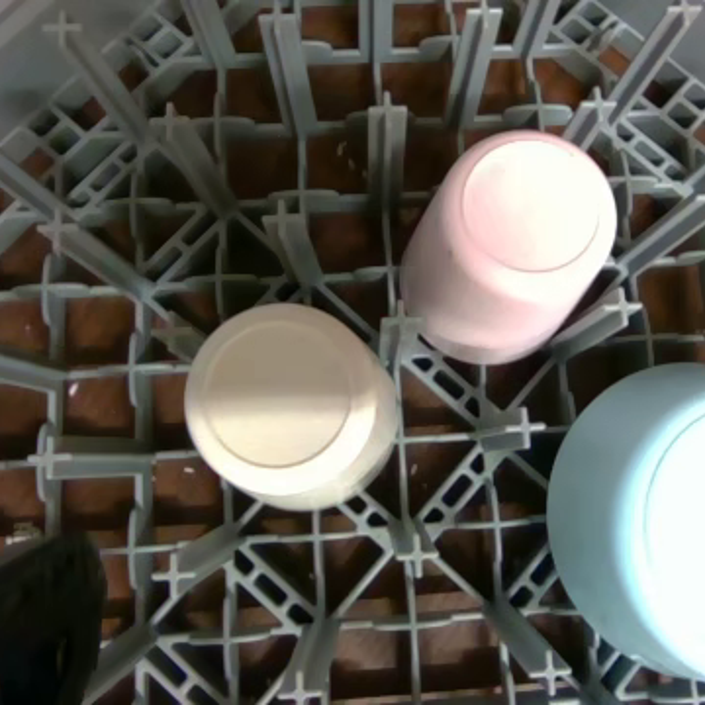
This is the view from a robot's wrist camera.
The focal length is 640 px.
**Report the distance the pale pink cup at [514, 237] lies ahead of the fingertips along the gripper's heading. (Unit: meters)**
0.126 meters

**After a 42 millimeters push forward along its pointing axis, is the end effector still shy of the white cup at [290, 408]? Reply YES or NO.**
YES

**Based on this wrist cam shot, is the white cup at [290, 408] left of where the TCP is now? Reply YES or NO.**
YES

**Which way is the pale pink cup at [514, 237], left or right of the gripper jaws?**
right

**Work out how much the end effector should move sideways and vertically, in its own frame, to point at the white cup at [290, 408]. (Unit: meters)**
left: 0.034 meters and down: 0.023 meters

